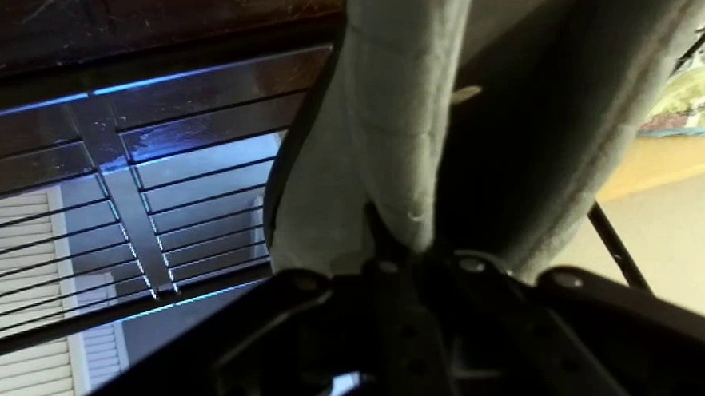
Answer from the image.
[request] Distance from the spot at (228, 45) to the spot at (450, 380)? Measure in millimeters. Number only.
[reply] 197
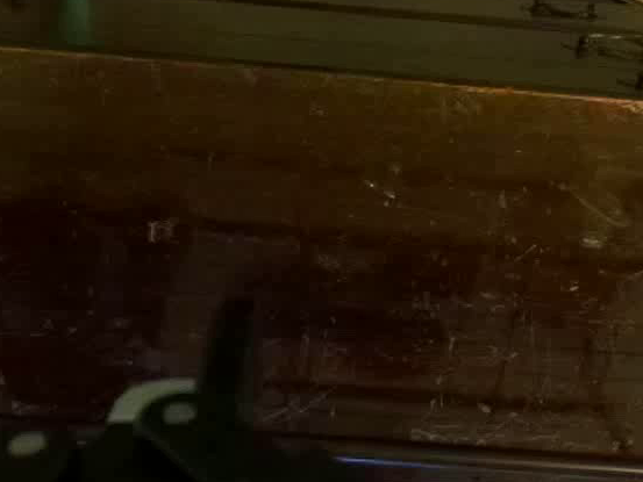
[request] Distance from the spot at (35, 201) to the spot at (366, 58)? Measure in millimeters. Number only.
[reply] 247
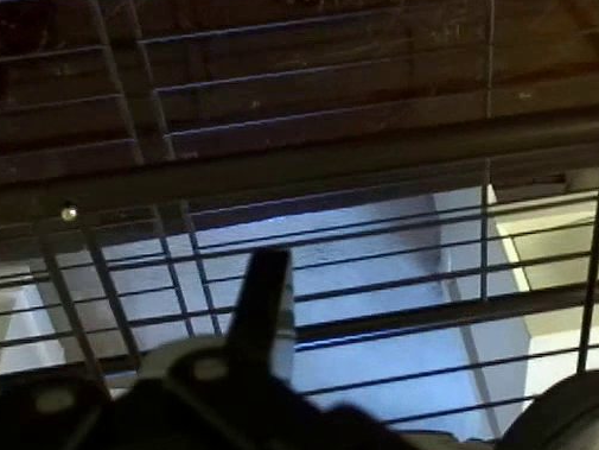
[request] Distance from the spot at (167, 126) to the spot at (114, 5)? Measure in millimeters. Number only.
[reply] 108
